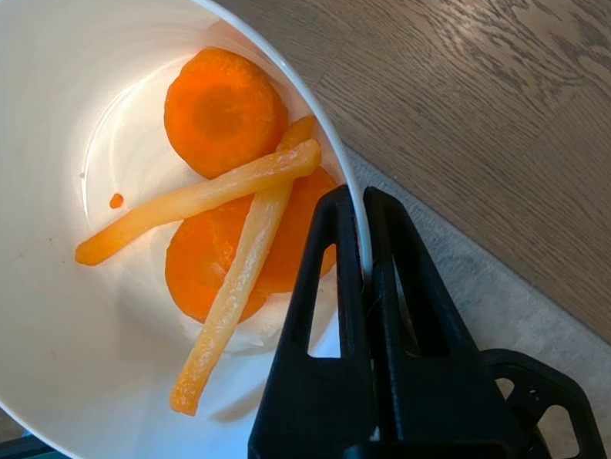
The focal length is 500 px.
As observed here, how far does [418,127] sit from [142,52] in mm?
643

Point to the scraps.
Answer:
(225,196)

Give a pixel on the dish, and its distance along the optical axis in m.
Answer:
[1, 210], 0.153 m

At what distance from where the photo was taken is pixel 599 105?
0.686m

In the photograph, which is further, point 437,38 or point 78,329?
point 437,38

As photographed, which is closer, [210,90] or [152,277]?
[210,90]

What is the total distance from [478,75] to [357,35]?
0.607 ft

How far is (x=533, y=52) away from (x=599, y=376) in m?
0.546

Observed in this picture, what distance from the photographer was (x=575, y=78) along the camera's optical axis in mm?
680

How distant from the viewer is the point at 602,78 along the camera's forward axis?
0.673 m

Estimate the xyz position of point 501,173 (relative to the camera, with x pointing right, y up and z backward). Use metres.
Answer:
(0.301, 0.085, -0.742)

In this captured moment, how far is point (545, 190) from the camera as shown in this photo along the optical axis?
738 millimetres

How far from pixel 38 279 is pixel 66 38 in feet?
0.247

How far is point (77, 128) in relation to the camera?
0.161 metres

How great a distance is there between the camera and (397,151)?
2.485 feet

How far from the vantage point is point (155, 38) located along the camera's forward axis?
14.0 cm

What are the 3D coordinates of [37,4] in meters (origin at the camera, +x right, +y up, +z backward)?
(-0.065, 0.055, -0.120)

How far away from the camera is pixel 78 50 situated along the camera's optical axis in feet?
0.460

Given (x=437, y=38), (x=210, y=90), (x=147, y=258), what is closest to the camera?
(x=210, y=90)
